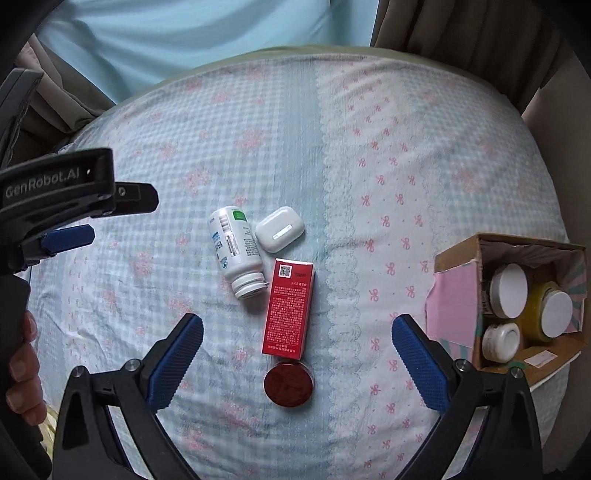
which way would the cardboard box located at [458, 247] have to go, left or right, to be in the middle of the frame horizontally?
Left

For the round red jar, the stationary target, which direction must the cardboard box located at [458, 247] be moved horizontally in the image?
Left

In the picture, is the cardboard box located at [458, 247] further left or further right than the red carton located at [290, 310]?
Right

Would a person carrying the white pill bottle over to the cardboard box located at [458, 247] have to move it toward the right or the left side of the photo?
Right

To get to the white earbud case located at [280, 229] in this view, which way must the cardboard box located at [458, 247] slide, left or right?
Left

